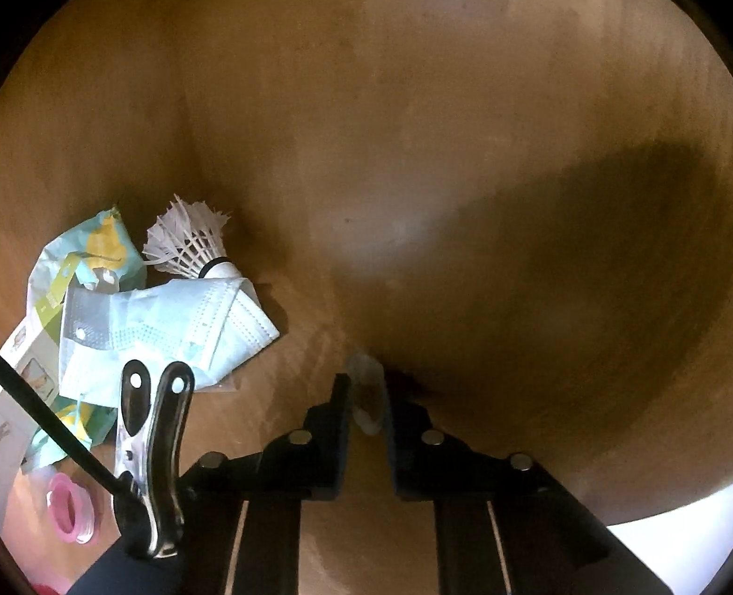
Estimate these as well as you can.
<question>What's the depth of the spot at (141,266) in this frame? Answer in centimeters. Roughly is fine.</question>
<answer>19</answer>
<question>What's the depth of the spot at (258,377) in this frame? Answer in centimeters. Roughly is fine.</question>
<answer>14</answer>
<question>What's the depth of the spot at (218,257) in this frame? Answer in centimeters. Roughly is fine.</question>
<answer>18</answer>
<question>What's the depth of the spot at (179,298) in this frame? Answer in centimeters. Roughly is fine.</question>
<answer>14</answer>
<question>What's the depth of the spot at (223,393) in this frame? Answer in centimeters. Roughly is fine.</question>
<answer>13</answer>
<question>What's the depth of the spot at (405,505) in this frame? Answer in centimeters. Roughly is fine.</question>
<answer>10</answer>
